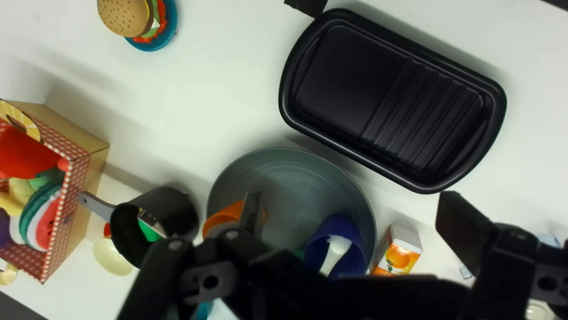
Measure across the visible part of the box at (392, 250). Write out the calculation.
Actual size: about 5.5 cm
Edge pixels: (377, 248), (419, 256)
Size in the image = sqrt((419 - 377)^2 + (256 - 248)^2) = 43 px
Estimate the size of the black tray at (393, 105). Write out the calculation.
Actual size: about 25.9 cm
Edge pixels: (290, 54), (485, 152)
Size in the image = sqrt((485 - 290)^2 + (152 - 54)^2) = 218 px
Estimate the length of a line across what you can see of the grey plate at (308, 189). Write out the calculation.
Actual size: about 23.2 cm
Edge pixels: (214, 183), (373, 216)
Size in the image = sqrt((373 - 214)^2 + (216 - 183)^2) = 162 px
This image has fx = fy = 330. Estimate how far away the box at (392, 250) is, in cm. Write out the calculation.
Depth = focal length * actual size / size in the image = 330 * 5.5 / 43 = 42.2 cm
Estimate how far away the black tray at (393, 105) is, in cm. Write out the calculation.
Depth = focal length * actual size / size in the image = 330 * 25.9 / 218 = 39.2 cm
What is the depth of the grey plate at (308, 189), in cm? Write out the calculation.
Depth = focal length * actual size / size in the image = 330 * 23.2 / 162 = 47.3 cm
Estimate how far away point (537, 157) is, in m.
0.390
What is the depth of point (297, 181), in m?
0.476
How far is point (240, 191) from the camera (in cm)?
50.4
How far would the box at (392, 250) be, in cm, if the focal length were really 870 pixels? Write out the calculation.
Depth = focal length * actual size / size in the image = 870 * 5.5 / 43 = 111.3 cm
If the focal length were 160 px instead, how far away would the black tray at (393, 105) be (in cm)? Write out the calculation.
Depth = focal length * actual size / size in the image = 160 * 25.9 / 218 = 19.0 cm
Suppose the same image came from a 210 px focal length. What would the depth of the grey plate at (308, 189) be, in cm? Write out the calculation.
Depth = focal length * actual size / size in the image = 210 * 23.2 / 162 = 30.1 cm
